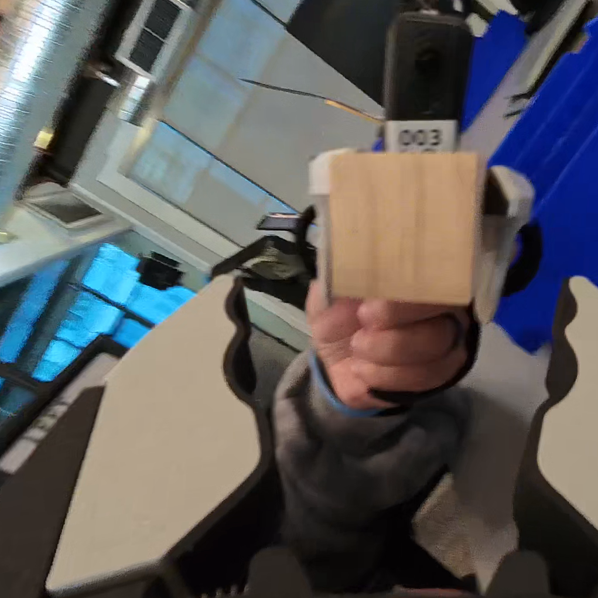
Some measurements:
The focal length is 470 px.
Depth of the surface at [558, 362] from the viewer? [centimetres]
Somewhere near 9.0 centimetres.

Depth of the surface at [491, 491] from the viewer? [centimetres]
Somewhere near 33.7 centimetres.

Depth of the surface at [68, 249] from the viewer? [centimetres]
Somewhere near 444.8 centimetres.

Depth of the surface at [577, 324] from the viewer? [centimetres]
Somewhere near 9.1 centimetres.

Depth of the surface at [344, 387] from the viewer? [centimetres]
Somewhere near 27.9 centimetres.

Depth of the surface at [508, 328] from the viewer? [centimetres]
Somewhere near 32.7 centimetres.

